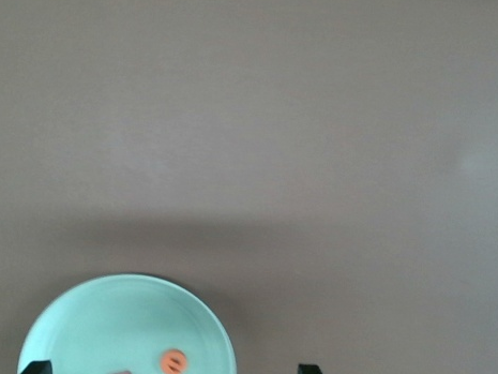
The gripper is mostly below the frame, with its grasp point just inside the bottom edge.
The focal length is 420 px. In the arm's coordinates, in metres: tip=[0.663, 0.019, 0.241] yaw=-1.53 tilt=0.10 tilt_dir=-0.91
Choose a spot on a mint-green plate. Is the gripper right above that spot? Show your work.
Mint-green plate: pixel (114, 326)
Going straight down, the gripper lands at: (173, 268)
Error right in the image ≈ -0.057 m
Error up in the image ≈ -0.054 m
Image right, in the arm's axes = (cos(yaw), sin(yaw)) = (cos(-1.53), sin(-1.53)) = (0.041, -0.999)
Image up, in the arm's axes = (-sin(yaw), cos(yaw)) = (0.999, 0.041)
Move = error right × image right + error up × image up = -0.057 × (0.041, -0.999) + (-0.054) × (0.999, 0.041) = (-0.056, 0.055) m
Goal = tip + move = (0.663, 0.019) + (-0.056, 0.055) = (0.607, 0.074) m
Distance to move = √((-0.056)² + 0.055²) = 0.078 m
Lined up (within 0.02 m)? 0.078 ≥ 0.02, so no
